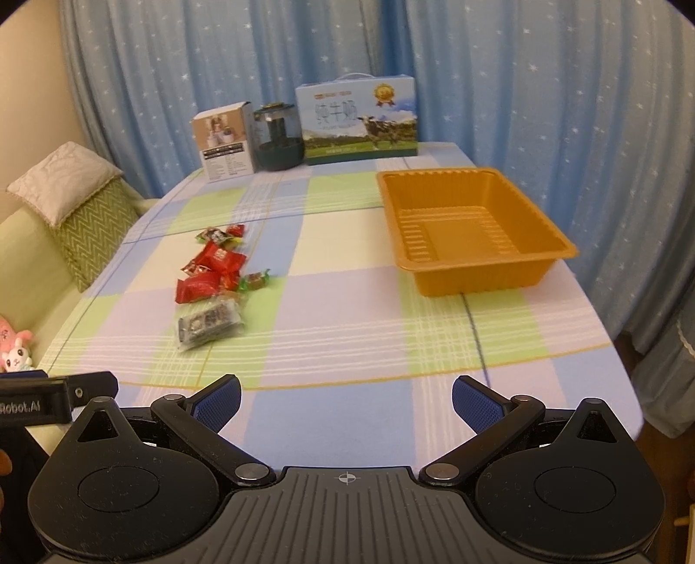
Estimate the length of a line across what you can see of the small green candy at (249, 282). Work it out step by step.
True size ≈ 4.3 cm
Opposite edges: (238, 286), (269, 277)
Size in the image = √((269 - 238)² + (286 - 277)²) = 32 px
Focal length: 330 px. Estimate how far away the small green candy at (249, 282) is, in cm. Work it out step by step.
Depth = focal length × true size / size in the image = 330 × 4.3 / 32 = 44.3 cm
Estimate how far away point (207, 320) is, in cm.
35.4
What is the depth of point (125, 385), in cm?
31.7
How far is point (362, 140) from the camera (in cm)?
71.4
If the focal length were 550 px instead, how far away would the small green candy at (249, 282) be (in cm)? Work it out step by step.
Depth = focal length × true size / size in the image = 550 × 4.3 / 32 = 73.9 cm
